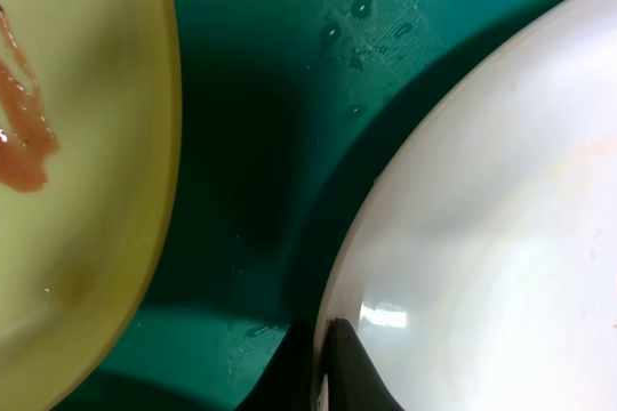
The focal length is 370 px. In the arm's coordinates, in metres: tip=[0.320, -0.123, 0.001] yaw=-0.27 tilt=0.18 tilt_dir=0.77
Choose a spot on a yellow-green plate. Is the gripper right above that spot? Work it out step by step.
Yellow-green plate: pixel (56, 228)
Going straight down, the gripper lands at: (315, 323)
Offset right in the picture: about -0.058 m
Offset up in the picture: about 0.031 m
Picture right, in the arm's axes = (cos(yaw), sin(yaw)) = (cos(-0.27), sin(-0.27)) = (0.964, -0.267)
Picture up, in the arm's axes = (-sin(yaw), cos(yaw)) = (0.267, 0.964)
Move = offset right * picture right + offset up * picture up = -0.058 * (0.964, -0.267) + 0.031 * (0.267, 0.964) = (-0.048, 0.045) m
Target = tip + move = (0.320, -0.123) + (-0.048, 0.045) = (0.272, -0.078) m
Length of the move = sqrt((-0.048)^2 + 0.045^2) = 0.066 m
Lined up (within 0.02 m)? 0.066 >= 0.02, so no
